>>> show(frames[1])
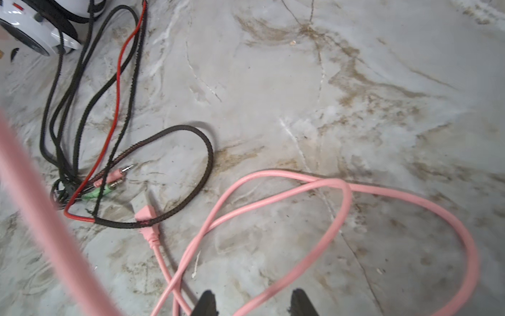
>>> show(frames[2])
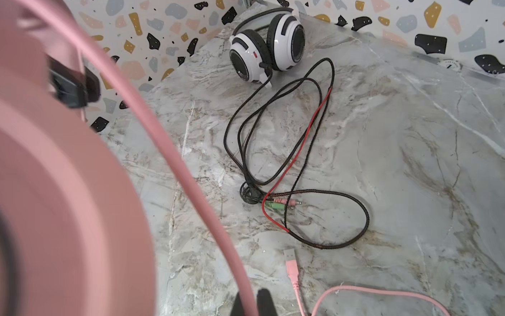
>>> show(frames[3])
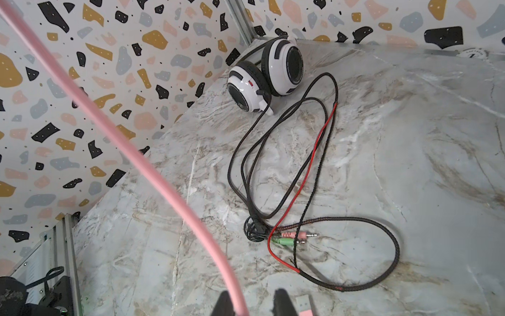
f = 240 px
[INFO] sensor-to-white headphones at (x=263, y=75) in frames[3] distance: 0.47m.
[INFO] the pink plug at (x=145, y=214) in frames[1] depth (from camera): 0.20m.
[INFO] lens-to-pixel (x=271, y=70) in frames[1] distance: 0.21m.
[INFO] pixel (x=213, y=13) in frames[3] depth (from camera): 0.72m.
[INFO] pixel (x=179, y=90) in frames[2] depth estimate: 0.62m.
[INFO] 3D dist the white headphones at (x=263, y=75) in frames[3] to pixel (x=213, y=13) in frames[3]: 0.38m.
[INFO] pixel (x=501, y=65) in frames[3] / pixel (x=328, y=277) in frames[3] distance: 0.36m.
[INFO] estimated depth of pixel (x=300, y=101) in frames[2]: 0.49m.
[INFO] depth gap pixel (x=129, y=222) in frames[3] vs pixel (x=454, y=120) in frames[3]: 0.19m.
